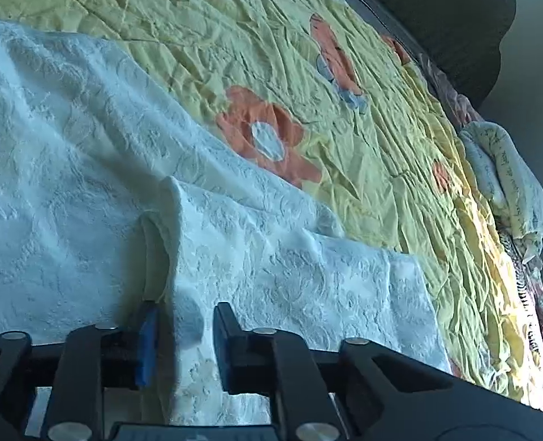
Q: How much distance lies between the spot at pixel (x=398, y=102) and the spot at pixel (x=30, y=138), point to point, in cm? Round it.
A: approx. 62 centimetres
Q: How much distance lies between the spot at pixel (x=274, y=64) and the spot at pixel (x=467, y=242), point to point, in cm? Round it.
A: approx. 42 centimetres
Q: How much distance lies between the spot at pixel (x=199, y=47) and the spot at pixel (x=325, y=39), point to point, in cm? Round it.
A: approx. 30 centimetres
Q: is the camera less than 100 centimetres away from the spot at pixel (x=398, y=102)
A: yep
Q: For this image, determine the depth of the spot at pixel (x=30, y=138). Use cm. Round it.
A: approx. 14 centimetres
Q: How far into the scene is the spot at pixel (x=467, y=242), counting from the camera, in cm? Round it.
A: approx. 61 centimetres
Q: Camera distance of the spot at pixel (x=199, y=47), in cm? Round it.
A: approx. 30 centimetres
